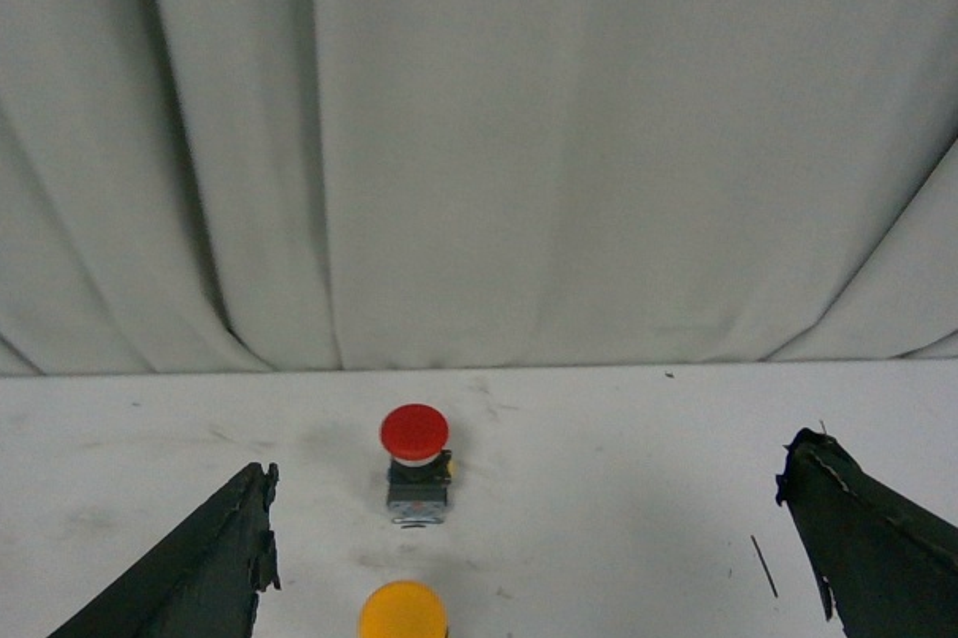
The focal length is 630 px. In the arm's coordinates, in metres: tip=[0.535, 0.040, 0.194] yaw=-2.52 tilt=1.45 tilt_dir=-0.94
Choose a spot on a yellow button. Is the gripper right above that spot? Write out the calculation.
Yellow button: pixel (404, 618)
Where the gripper would land: below the image
Gap right in the image ≈ -0.029 m
Gap up in the image ≈ 0.073 m
Image right, in the arm's axes = (cos(yaw), sin(yaw)) = (cos(-2.52), sin(-2.52)) = (-0.813, -0.582)
Image up, in the arm's axes = (-sin(yaw), cos(yaw)) = (0.582, -0.813)
Move = gap right × image right + gap up × image up = -0.029 × (-0.813, -0.582) + 0.073 × (0.582, -0.813) = (0.066, -0.042) m
Target = tip + move = (0.535, 0.040) + (0.066, -0.042) = (0.601, -0.002) m
Length of the move = √(0.066² + (-0.042)²) = 0.078 m
Lined up (within 0.02 m)? 0.078 ≥ 0.02, so no
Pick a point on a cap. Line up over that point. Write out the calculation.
Cap: pixel (414, 431)
Where the gripper would land: below the image
Gap right in the image ≈ -0.032 m
Gap up in the image ≈ 0.175 m
Image right, in the arm's axes = (cos(yaw), sin(yaw)) = (cos(-2.52), sin(-2.52)) = (-0.813, -0.582)
Image up, in the arm's axes = (-sin(yaw), cos(yaw)) = (0.582, -0.813)
Move = gap right × image right + gap up × image up = -0.032 × (-0.813, -0.582) + 0.175 × (0.582, -0.813) = (0.128, -0.124) m
Target = tip + move = (0.535, 0.040) + (0.128, -0.124) = (0.663, -0.084) m
Length of the move = √(0.128² + (-0.124)²) = 0.178 m
Lined up before moving (within 0.02 m)? 0.178 ≥ 0.02, so no
